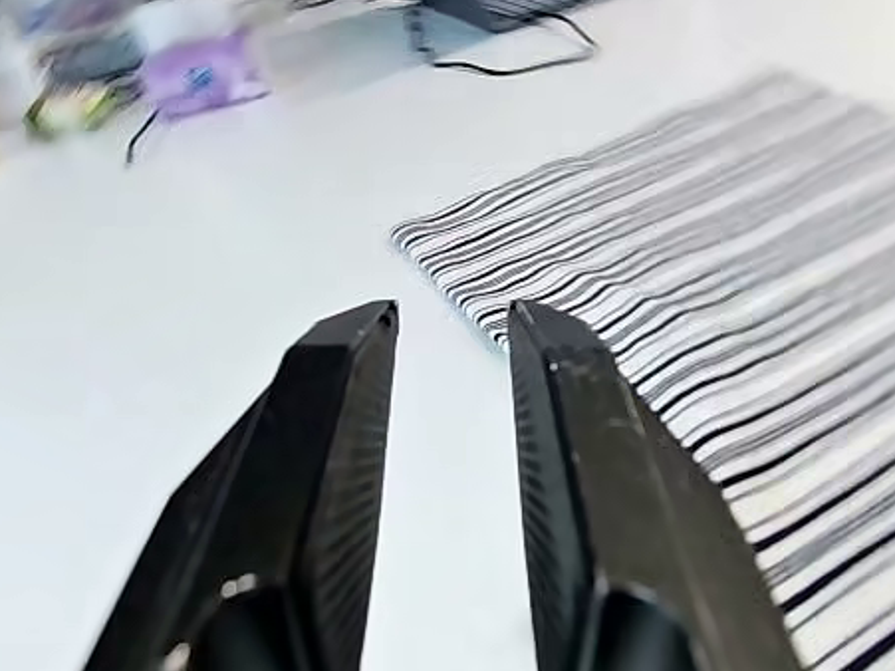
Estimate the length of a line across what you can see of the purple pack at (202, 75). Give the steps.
Actual size ≈ 11.5 cm
Edge pixels: (143, 90), (251, 63)
Size in the image = √((251 − 143)² + (90 − 63)²) = 111 px
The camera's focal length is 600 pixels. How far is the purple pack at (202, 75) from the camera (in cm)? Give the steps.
Distance = focal length × actual size ÷ size in the image = 600 × 11.5 ÷ 111 = 62.2 cm
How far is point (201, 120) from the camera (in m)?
0.63
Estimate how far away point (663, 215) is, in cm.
34.6
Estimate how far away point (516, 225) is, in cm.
36.6
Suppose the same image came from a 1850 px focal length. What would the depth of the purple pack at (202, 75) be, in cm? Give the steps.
Distance = focal length × actual size ÷ size in the image = 1850 × 11.5 ÷ 111 = 191.7 cm
